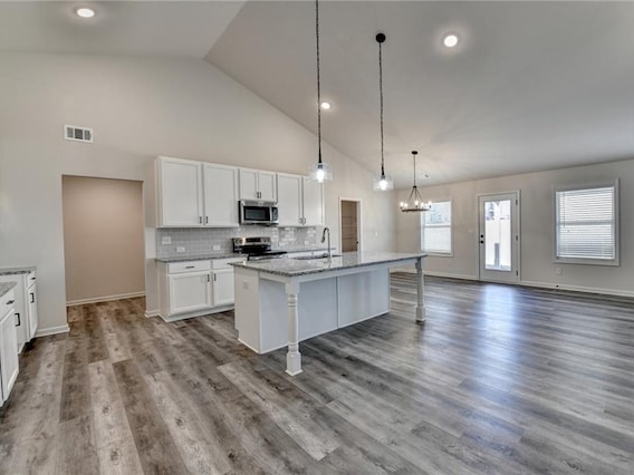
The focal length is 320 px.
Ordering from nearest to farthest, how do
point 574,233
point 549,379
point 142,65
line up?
point 549,379 < point 142,65 < point 574,233

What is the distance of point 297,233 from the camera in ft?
21.5

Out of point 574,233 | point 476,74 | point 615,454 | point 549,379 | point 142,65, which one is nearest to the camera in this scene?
point 615,454

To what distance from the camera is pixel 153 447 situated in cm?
192

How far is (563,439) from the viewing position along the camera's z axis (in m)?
1.82

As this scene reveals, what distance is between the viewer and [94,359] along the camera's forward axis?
3.30 metres

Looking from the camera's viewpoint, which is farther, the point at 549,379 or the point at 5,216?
the point at 5,216

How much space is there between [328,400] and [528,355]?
2041 millimetres

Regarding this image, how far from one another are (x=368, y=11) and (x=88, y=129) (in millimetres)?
3909

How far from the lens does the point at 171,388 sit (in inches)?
104

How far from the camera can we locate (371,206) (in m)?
8.16

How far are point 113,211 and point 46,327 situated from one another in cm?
258

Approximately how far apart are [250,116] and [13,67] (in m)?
3.06

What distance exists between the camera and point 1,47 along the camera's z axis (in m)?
3.80

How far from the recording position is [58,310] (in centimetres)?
424

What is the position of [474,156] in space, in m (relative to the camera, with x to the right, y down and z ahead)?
(3.04, -1.55, 5.99)

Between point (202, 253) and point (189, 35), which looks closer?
point (189, 35)

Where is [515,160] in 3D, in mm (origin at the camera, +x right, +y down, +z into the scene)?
(3727, -1455, 5832)

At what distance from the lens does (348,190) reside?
24.7ft

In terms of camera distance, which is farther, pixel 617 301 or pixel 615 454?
pixel 617 301

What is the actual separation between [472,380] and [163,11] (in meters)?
4.83

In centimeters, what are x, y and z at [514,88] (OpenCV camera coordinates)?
(252, -190, 397)

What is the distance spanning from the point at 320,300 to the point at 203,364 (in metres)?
1.39
